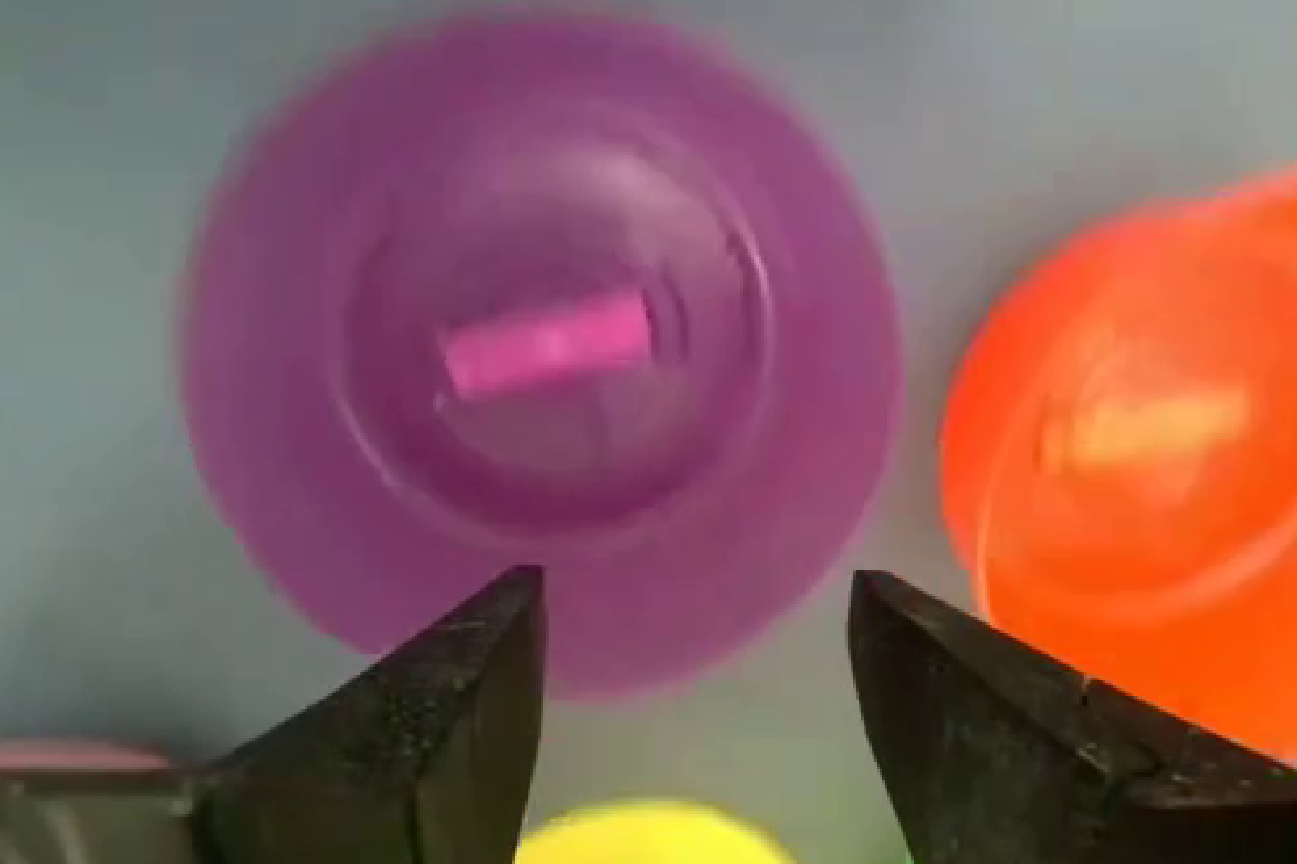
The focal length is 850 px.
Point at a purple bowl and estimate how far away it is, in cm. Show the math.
Pixel: (542, 345)
Edge pixels: (193, 265), (889, 425)
Apparent span = sqrt((889 - 193)^2 + (425 - 265)^2) = 714 px
Physical span ≈ 15.6 cm
Depth = focal length * physical span / apparent span = 850 * 15.6 / 714 = 18.6 cm
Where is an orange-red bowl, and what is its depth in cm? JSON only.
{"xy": [1190, 468], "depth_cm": 20.1}
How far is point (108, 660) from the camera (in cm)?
20.8
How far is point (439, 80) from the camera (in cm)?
16.5
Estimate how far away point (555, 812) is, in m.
0.23
